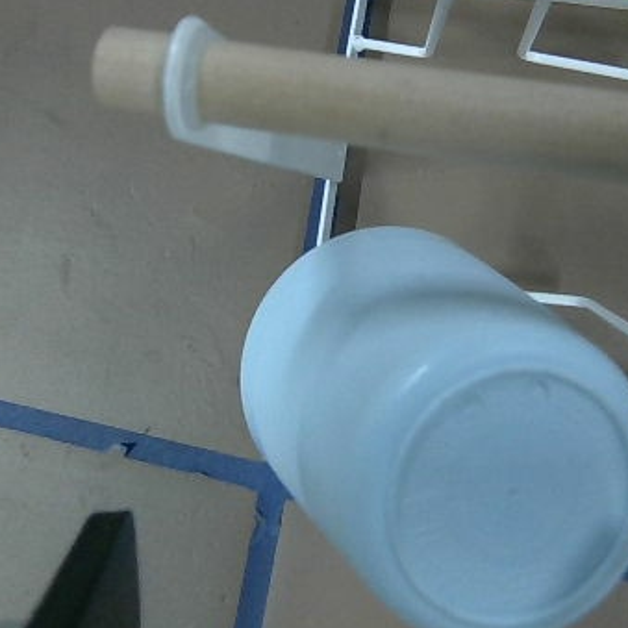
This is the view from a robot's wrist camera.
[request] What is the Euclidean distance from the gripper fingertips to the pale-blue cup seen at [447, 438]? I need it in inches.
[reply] 1.2 inches
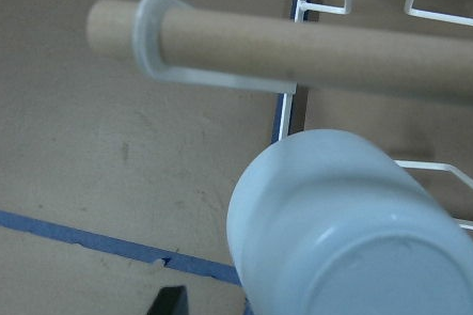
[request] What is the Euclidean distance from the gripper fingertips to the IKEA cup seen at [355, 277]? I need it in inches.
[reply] 2.0 inches
